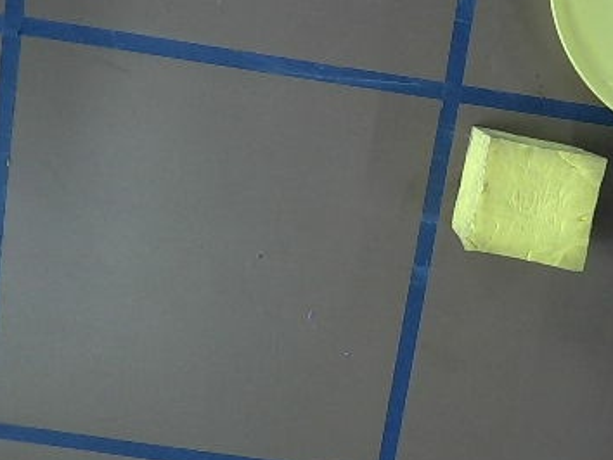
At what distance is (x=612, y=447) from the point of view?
1.571ft

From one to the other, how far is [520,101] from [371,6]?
99 mm

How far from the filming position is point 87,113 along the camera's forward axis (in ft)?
1.512

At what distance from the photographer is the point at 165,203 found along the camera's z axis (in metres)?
0.468

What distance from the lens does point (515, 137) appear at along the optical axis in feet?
1.370

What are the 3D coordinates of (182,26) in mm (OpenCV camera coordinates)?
(-68, -112, 446)

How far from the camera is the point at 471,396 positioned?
479mm

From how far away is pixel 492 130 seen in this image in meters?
0.427

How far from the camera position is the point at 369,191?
0.456 metres

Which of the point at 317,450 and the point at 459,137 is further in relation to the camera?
the point at 317,450

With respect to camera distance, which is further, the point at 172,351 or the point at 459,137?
the point at 172,351

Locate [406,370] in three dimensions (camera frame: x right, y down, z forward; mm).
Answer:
(60, 84, 479)

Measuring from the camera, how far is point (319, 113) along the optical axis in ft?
1.474

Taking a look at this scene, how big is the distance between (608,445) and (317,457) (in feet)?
0.582

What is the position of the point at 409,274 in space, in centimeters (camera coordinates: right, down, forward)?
(6.0, 2.6, 46.5)

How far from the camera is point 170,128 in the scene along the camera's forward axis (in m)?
0.459

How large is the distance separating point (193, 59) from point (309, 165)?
3.41 inches

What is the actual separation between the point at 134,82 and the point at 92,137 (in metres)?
0.040

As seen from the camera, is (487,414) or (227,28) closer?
(227,28)

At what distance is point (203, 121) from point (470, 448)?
25.2 centimetres

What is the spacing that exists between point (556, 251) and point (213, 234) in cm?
19.4
